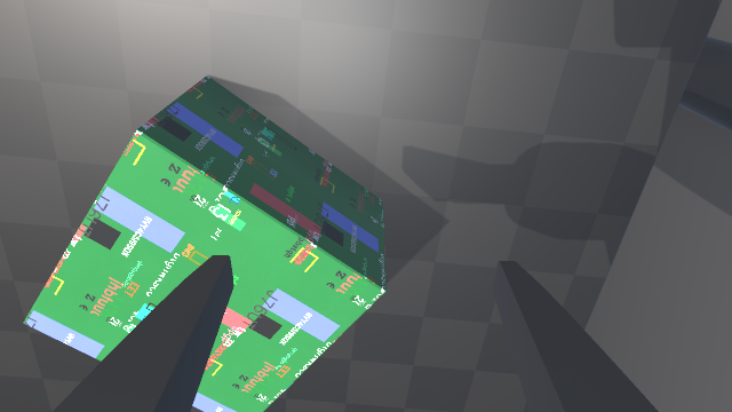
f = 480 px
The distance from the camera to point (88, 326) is 9.0 in.
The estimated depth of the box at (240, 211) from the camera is 7.8 in.
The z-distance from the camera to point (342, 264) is 8.3 in.
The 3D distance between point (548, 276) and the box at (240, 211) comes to 8.5 in.
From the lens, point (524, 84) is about 10.3 in away.
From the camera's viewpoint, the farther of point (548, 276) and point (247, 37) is point (548, 276).
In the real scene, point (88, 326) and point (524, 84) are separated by 9.9 in, point to point.
